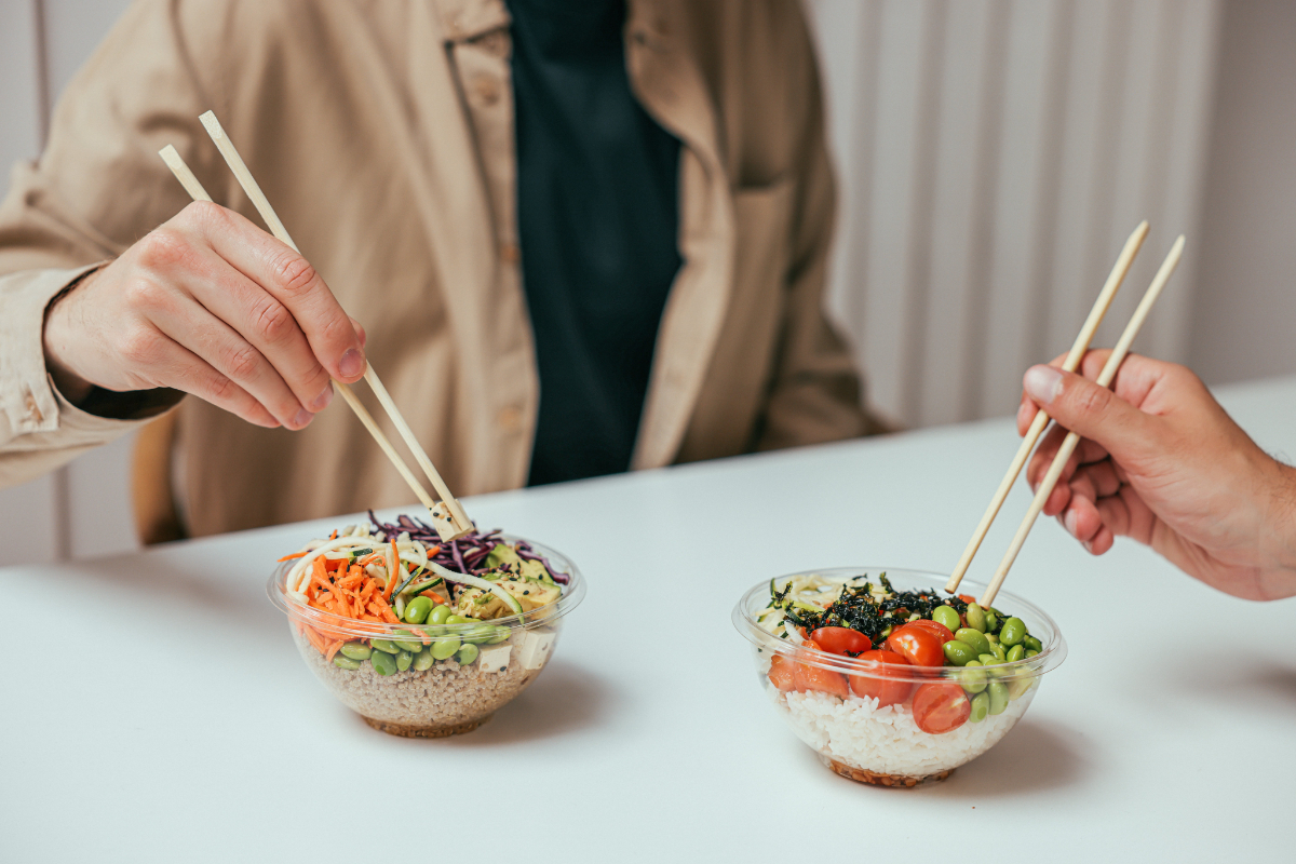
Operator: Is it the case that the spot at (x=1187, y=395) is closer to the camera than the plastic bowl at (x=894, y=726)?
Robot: No.
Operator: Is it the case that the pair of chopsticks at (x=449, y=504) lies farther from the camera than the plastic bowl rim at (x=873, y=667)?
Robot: Yes.
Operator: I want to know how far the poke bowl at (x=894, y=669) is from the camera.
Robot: About 0.606 m.
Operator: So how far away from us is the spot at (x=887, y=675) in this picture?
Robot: About 0.607 m.
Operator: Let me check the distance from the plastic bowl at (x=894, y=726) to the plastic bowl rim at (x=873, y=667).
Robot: About 0.032 m.
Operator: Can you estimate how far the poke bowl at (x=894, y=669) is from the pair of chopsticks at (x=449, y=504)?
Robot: About 0.234 m.
